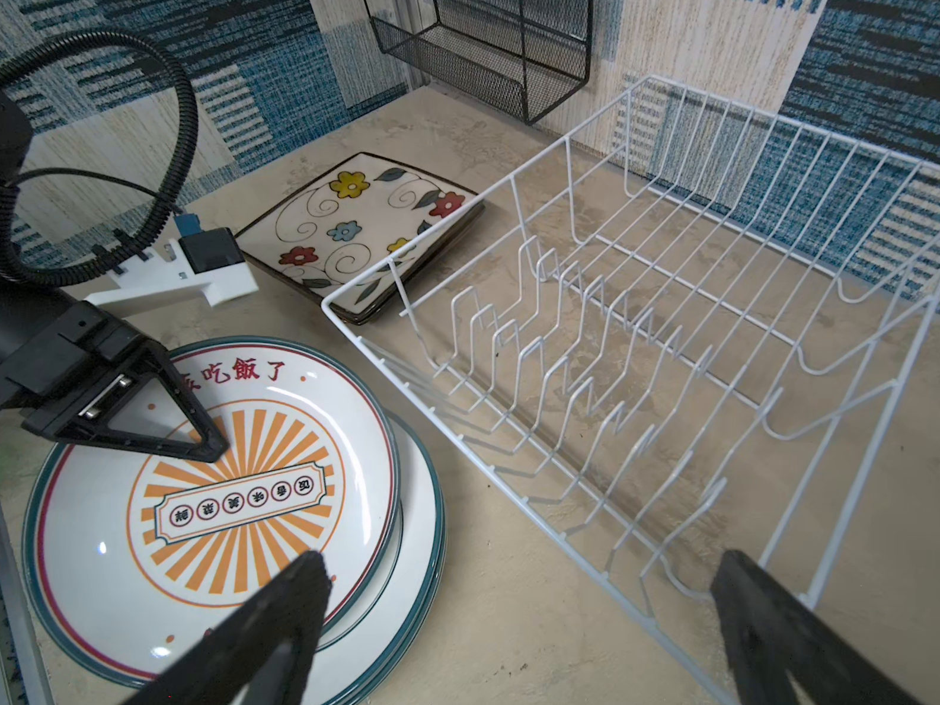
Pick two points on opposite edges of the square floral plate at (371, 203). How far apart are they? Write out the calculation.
Physical size ≈ 21.3 cm
Edges: (286, 279), (440, 177)
Size in pixels = √((440 - 286)² + (279 - 177)²) = 185 px
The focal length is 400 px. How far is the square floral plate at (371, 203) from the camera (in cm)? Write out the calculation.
Distance from the camera = focal length × physical size / size in pixels = 400 × 21.3 / 185 = 46.1 cm
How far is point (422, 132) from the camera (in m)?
0.647
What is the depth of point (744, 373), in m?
0.378
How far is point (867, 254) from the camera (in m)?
0.449
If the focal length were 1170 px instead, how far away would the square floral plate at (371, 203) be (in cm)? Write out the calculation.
Distance from the camera = focal length × physical size / size in pixels = 1170 × 21.3 / 185 = 134.7 cm
